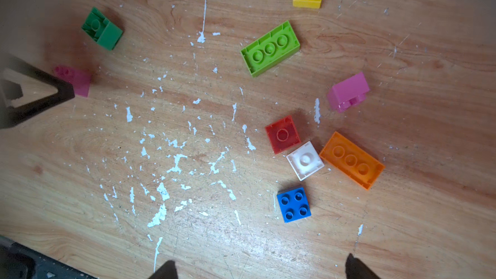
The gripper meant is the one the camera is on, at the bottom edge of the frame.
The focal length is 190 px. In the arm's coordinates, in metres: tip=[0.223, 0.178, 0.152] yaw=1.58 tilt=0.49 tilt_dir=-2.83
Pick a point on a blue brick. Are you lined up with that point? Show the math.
Blue brick: pixel (293, 201)
Where the gripper would land: (279, 209)
Error right in the image ~ 0.015 m
Error up in the image ~ 0.010 m
Image right, in the arm's axes = (cos(yaw), sin(yaw)) = (cos(1.58), sin(1.58)) = (-0.009, 1.000)
Image up, in the arm's axes = (-sin(yaw), cos(yaw)) = (-1.000, -0.009)
Move = error right * image right + error up * image up = 0.015 * (-0.009, 1.000) + 0.010 * (-1.000, -0.009) = (-0.010, 0.015) m
New position = tip + move = (0.223, 0.178) + (-0.010, 0.015) = (0.213, 0.193) m
Length of the move = sqrt((-0.010)**2 + 0.015**2) = 0.018 m
Lined up (within 0.02 m)? 0.018 < 0.02, so yes
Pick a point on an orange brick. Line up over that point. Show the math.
Orange brick: pixel (341, 152)
Where the gripper would land: (279, 209)
Error right in the image ~ 0.070 m
Error up in the image ~ 0.062 m
Image right, in the arm's axes = (cos(yaw), sin(yaw)) = (cos(1.58), sin(1.58)) = (-0.009, 1.000)
Image up, in the arm's axes = (-sin(yaw), cos(yaw)) = (-1.000, -0.009)
Move = error right * image right + error up * image up = 0.070 * (-0.009, 1.000) + 0.062 * (-1.000, -0.009) = (-0.063, 0.069) m
New position = tip + move = (0.223, 0.178) + (-0.063, 0.069) = (0.160, 0.247) m
Length of the move = sqrt((-0.063)**2 + 0.069**2) = 0.093 m
Lined up already (within 0.02 m)? 0.093 >= 0.02, so no
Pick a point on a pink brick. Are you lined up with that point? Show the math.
Pink brick: pixel (346, 93)
Where the gripper would land: (279, 209)
Error right in the image ~ 0.069 m
Error up in the image ~ 0.117 m
Image right, in the arm's axes = (cos(yaw), sin(yaw)) = (cos(1.58), sin(1.58)) = (-0.009, 1.000)
Image up, in the arm's axes = (-sin(yaw), cos(yaw)) = (-1.000, -0.009)
Move = error right * image right + error up * image up = 0.069 * (-0.009, 1.000) + 0.117 * (-1.000, -0.009) = (-0.118, 0.068) m
New position = tip + move = (0.223, 0.178) + (-0.118, 0.068) = (0.105, 0.246) m
Length of the move = sqrt((-0.118)**2 + 0.068**2) = 0.136 m
Lined up (within 0.02 m)? 0.136 >= 0.02, so no
